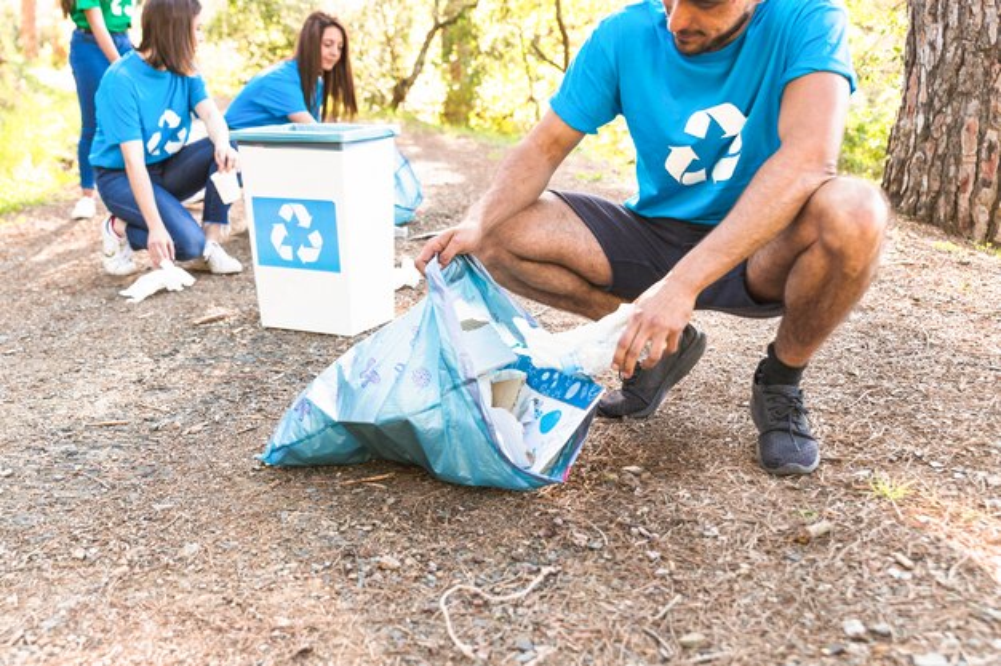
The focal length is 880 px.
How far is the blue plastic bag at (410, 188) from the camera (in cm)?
424.6
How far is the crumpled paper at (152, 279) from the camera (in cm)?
337.1
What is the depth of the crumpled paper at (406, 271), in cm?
345.5
